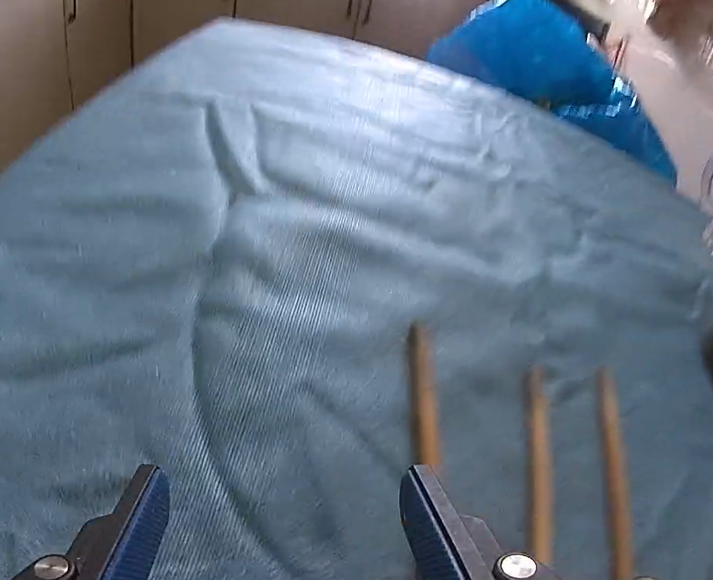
How far away does the surface at (401, 8) sit from the point where this was shot?
1: 424.6 cm 2: 120.1 cm 3: 798.5 cm 4: 225.8 cm
Answer:
2
How far away does the surface at (430, 576) sit from the point where this was shot?
1: 8.5 cm 2: 18.6 cm
Answer:
1
How far away does the surface at (38, 553) sit from the point where this was shot?
1: 6.5 cm 2: 9.9 cm
Answer:
2
How far away does the surface at (453, 421) sit from the point where this was shot?
1: 72.2 cm 2: 17.6 cm 3: 146.2 cm 4: 35.7 cm
Answer:
2
How far away does the surface at (159, 158) sit from the point where this was shot?
1: 24.6 cm 2: 12.9 cm
Answer:
1
How far away does the surface at (194, 153) sit from the point where this was shot?
1: 8.0 cm 2: 25.6 cm 3: 14.3 cm
Answer:
2
